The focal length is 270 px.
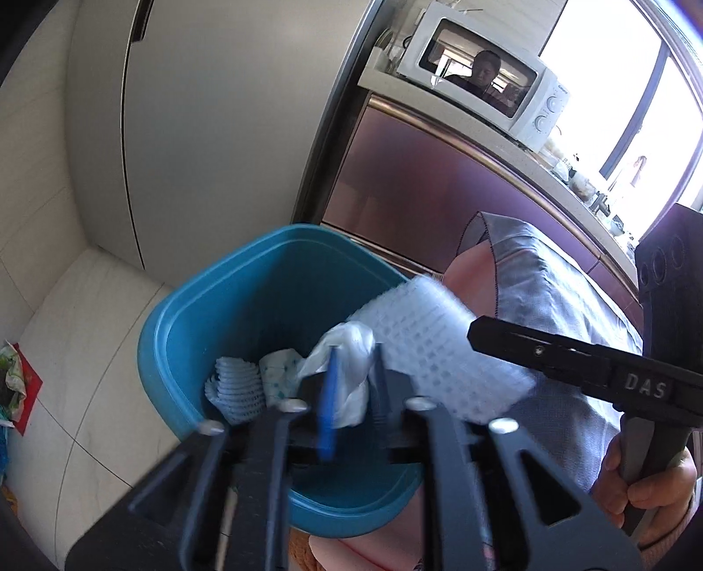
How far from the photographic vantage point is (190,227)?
0.58 m

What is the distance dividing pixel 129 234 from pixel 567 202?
1223 millimetres

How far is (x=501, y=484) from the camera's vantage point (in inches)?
1.87

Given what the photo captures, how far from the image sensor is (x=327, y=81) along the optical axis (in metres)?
0.33

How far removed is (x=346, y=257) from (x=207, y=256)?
0.56m

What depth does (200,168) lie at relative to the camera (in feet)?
1.53

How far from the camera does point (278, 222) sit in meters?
0.54

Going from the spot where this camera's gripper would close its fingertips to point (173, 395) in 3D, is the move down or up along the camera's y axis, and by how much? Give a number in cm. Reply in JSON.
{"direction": "down", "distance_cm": 2.1}

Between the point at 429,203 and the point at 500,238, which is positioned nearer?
the point at 500,238

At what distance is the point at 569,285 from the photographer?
0.819ft

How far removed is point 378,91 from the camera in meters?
0.40

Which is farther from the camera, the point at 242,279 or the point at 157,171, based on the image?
the point at 157,171

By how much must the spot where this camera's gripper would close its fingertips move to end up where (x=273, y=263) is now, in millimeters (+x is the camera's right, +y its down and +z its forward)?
(-70, -53, 95)

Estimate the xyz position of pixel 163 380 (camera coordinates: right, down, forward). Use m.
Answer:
(-0.098, 0.049, 0.107)

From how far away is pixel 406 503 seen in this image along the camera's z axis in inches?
4.35

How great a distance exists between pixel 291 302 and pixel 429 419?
0.22 m

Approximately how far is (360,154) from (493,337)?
48.1 centimetres

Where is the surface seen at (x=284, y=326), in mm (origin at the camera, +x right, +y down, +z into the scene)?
(-78, 47, 293)

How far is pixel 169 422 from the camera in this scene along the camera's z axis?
9.8cm

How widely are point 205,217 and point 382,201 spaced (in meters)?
0.41

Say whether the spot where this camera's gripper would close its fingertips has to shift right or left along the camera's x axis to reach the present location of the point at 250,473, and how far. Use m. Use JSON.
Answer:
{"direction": "left", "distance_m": 0.025}

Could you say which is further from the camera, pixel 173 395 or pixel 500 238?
pixel 500 238

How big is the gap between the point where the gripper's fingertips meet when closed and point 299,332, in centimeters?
18.1

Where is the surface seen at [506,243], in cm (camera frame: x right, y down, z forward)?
(20.3, -5.4, 31.9)

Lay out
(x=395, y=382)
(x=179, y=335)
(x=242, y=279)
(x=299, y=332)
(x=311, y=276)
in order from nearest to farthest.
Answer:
(x=395, y=382), (x=179, y=335), (x=242, y=279), (x=311, y=276), (x=299, y=332)

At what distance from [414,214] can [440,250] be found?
11.4cm

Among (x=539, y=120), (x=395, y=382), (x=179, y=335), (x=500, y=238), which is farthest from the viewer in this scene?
(x=539, y=120)
